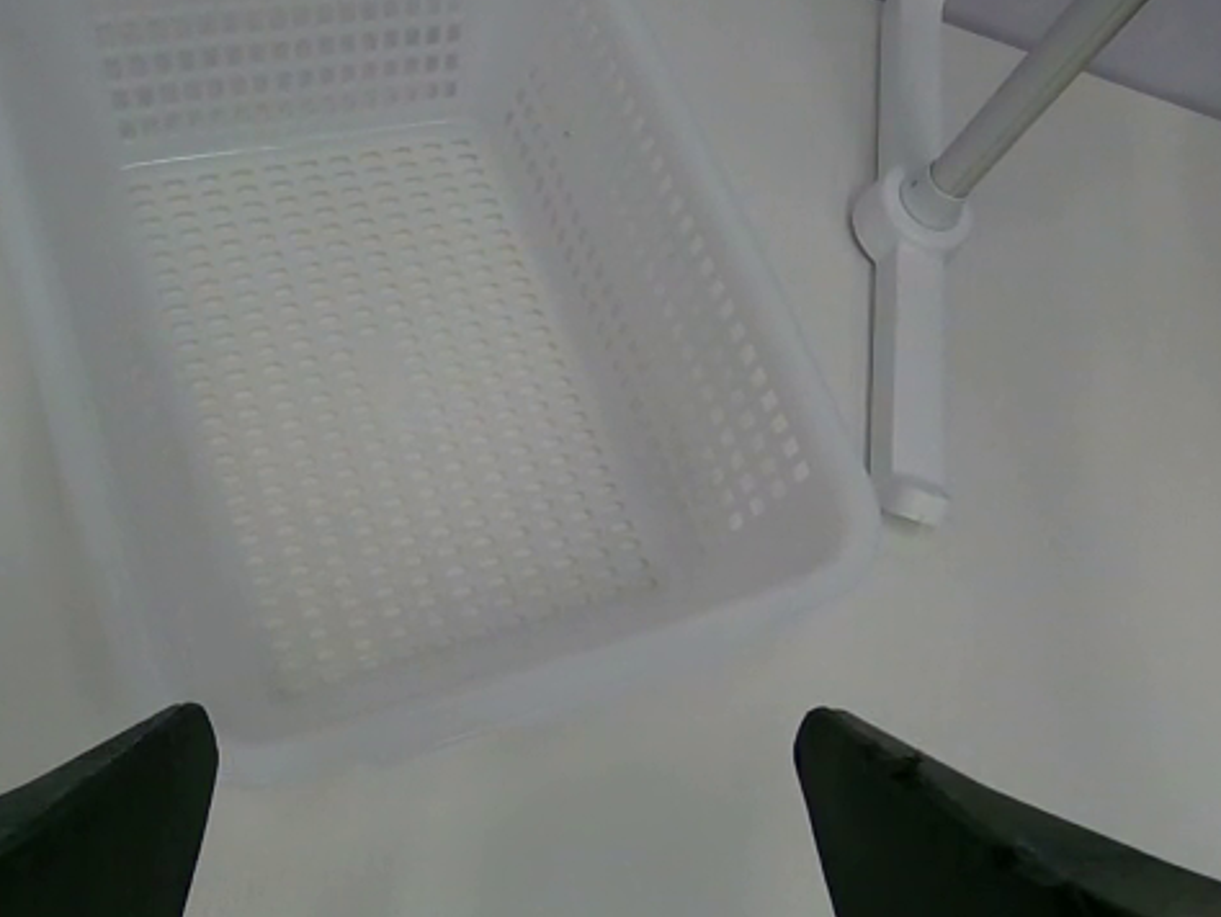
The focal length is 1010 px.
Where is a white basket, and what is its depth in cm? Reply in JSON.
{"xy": [446, 423], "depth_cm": 45.0}
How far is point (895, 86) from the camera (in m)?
0.567
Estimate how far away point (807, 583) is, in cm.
34.7
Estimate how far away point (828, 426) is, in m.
0.371
